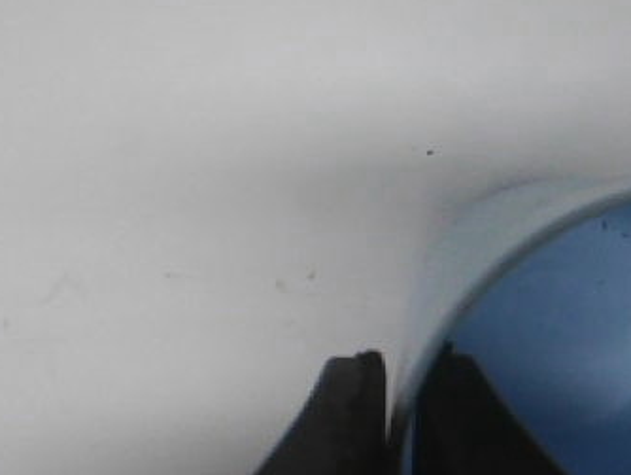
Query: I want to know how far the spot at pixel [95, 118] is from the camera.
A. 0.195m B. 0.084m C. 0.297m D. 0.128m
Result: A
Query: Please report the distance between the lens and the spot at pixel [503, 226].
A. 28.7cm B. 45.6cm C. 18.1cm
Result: C
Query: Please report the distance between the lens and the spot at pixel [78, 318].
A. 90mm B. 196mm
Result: B
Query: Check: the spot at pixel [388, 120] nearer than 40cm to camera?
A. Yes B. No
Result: A
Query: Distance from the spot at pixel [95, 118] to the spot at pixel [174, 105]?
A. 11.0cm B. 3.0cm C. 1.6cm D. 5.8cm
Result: C
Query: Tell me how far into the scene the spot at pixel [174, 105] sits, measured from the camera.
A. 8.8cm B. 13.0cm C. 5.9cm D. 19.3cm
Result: D
